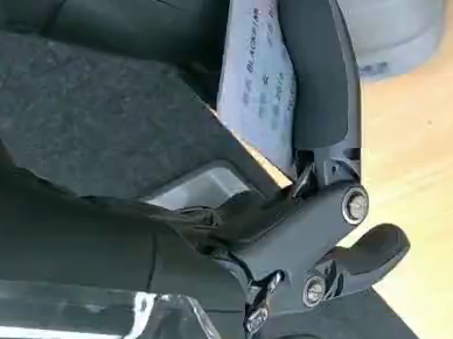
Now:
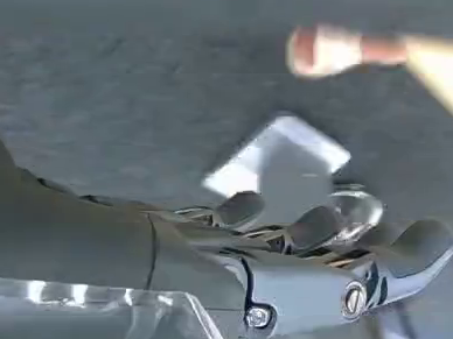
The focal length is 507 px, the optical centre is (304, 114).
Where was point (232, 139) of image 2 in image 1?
[164, 174]
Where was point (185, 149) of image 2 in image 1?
[113, 173]
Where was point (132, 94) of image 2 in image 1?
[72, 110]
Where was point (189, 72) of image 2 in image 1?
[136, 102]
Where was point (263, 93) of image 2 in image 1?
[206, 138]
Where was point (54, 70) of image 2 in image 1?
out of view
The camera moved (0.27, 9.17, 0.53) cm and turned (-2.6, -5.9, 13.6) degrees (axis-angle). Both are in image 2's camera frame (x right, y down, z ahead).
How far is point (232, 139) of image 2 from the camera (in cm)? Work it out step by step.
Same point in image 1: (164, 174)
Lens distortion: small
Corrected for the turn = (164, 174) rotated by (2.6, 5.9, -13.6) degrees = (234, 174)
Shift in y = 174 - 139 = 35 px
Pixels from centre = 174 - 114 = 60 px
Depth = (focal length × move down - pixels from centre × move ahead) / shift = (507 × 9.17 - 60 × 0.53) / 35 = (4649.19 - 31.8) / 35 = 4617.39 / 35 = 131.9 cm
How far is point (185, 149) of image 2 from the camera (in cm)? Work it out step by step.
Same point in image 1: (113, 173)
Lens distortion: small
Corrected for the turn = (113, 173) rotated by (2.6, 5.9, -13.6) degrees = (187, 184)
Shift in y = 184 - 149 = 35 px
Pixels from centre = 184 - 114 = 70 px
Depth = (focal length × move down - pixels from centre × move ahead) / shift = (507 × 9.17 - 70 × 0.53) / 35 = (4649.19 - 37.1) / 35 = 4612.09 / 35 = 131.8 cm
